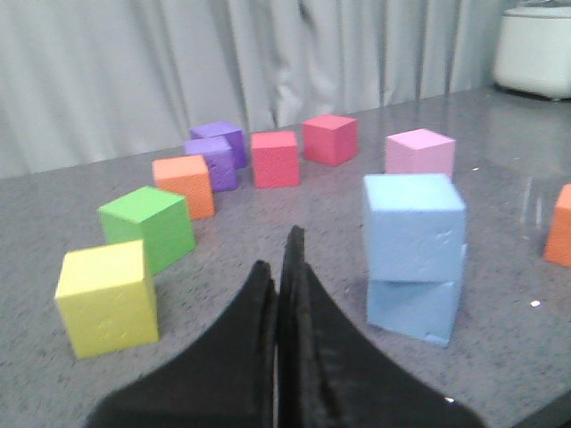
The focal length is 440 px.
quick depth q: does the dented orange cube @ (183, 176) need to go farther from the cam or closer to the cam to get to the pebbled blue block @ (413, 211)?
closer
quick one: does the dented orange cube @ (183, 176) move right or left to get to the pebbled blue block @ (413, 211)?
right
does moving the pebbled blue block @ (413, 211) to the pink cube @ (330, 135) mean bringing it closer to the camera or farther from the camera?
farther
With the dented orange cube @ (183, 176) as the goal, is the required motion of the pink cube @ (330, 135) to the left or to the right in the image?
left
Is the pink cube @ (330, 135) narrow enough for the robot's fingers, which open to 8in? Answer yes or no.
yes
relative to the pebbled blue block @ (413, 211), is the pink cube @ (330, 135) down or up in the photo
up
